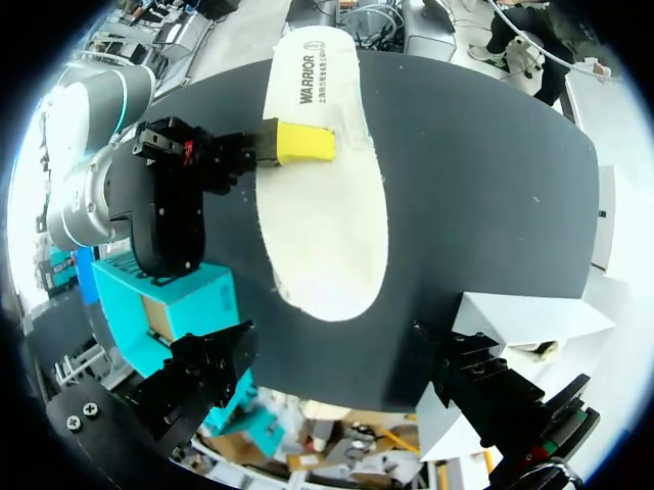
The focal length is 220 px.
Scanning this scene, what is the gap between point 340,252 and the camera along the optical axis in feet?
0.456

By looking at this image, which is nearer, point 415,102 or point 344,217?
point 344,217

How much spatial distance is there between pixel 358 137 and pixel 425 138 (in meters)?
0.188

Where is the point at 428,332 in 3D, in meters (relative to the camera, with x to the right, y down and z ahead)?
(0.046, 0.039, 0.091)

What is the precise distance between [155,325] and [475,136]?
86.1cm

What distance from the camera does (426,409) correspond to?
0.300 meters

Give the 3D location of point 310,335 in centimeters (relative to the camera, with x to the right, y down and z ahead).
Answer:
(-3.9, 14.6, 35.5)

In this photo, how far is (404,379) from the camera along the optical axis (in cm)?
34.3

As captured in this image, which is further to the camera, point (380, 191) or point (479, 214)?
point (479, 214)

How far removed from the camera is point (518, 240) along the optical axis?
25.1 centimetres

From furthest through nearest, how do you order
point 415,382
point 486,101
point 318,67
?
point 415,382, point 486,101, point 318,67

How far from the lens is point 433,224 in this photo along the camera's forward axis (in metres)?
0.277

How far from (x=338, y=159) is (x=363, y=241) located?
0.055 metres

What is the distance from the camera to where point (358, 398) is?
37.2 centimetres

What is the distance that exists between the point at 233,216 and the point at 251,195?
0.168 feet

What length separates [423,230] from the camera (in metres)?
0.282

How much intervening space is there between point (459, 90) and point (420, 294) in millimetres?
331

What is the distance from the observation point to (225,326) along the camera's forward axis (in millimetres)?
329

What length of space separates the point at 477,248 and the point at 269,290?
0.339 metres

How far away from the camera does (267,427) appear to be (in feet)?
3.563

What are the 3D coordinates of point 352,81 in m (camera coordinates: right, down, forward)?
(0.014, -0.123, 0.120)

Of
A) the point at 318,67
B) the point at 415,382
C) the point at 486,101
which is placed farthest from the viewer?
the point at 415,382
